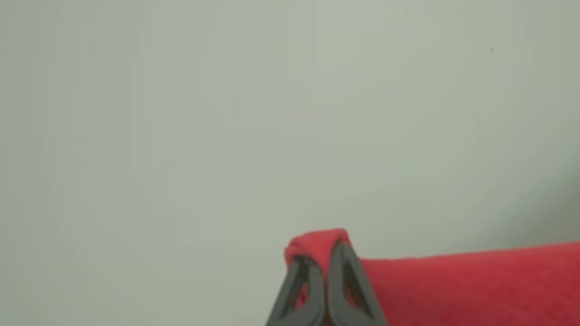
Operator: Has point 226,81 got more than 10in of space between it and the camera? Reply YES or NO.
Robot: YES.
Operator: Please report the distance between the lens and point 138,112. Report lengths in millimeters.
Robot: Maybe 610mm.
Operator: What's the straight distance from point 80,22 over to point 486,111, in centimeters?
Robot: Approximately 75.3cm.
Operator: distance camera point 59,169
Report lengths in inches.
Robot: Point 59,169 sits about 22.5in away.
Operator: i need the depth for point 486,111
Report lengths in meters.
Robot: Looks like 0.884m.
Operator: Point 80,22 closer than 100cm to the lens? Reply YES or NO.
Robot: YES.
